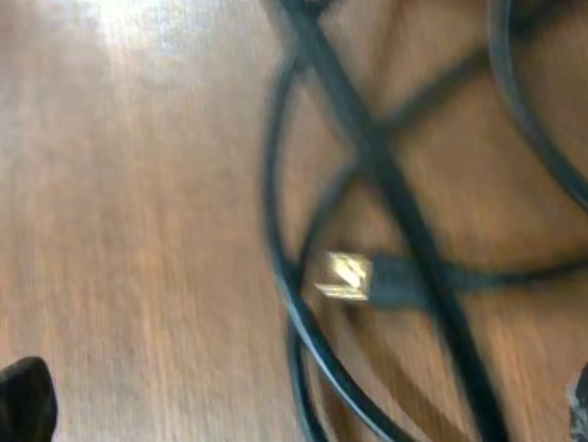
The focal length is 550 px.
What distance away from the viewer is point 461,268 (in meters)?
0.152

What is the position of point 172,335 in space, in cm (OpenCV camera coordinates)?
(-3.8, 3.6, 17.7)

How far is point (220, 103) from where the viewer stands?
0.179 meters

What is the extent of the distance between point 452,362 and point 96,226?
0.122m

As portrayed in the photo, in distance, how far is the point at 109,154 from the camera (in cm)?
19.1

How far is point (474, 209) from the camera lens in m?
0.152

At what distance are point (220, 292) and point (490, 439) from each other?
0.087 m

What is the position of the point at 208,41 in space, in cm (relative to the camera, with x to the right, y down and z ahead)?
(-2.8, -6.0, 18.3)

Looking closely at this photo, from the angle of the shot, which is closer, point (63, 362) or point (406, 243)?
point (406, 243)

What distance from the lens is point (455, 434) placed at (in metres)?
0.149

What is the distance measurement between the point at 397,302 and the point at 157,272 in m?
0.077

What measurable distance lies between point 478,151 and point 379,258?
0.041 meters

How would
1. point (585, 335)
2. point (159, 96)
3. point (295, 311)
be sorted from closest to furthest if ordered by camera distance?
point (585, 335)
point (295, 311)
point (159, 96)

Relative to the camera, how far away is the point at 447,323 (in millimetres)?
151

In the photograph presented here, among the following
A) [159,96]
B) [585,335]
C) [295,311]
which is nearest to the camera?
[585,335]

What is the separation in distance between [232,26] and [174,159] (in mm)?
48

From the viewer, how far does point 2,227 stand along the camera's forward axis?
202 millimetres

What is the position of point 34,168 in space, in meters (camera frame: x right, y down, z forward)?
(-0.092, -0.019, 0.200)

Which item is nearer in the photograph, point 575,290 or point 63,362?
point 575,290

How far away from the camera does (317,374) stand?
0.162 meters

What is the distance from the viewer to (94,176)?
19.2 cm

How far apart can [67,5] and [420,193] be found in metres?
0.146
